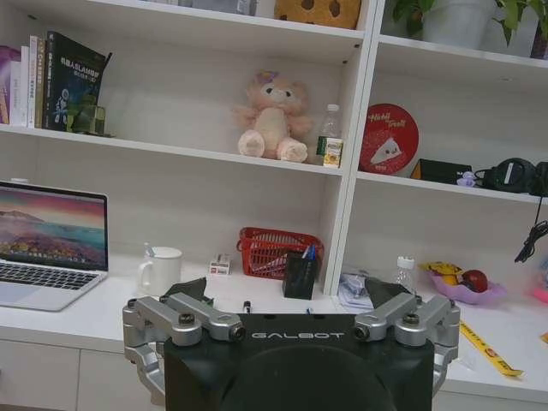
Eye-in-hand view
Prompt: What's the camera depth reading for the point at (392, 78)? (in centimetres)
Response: The camera is 108.7 cm from the point at (392, 78).

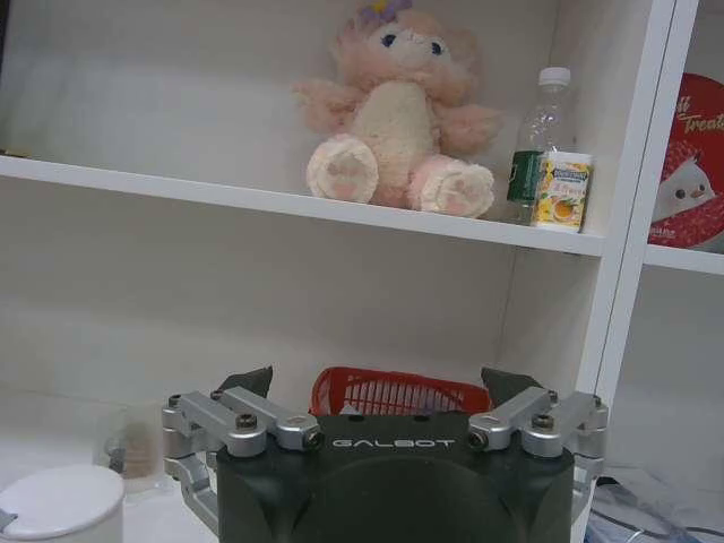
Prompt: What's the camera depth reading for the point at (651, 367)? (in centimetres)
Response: The camera is 65.8 cm from the point at (651, 367).

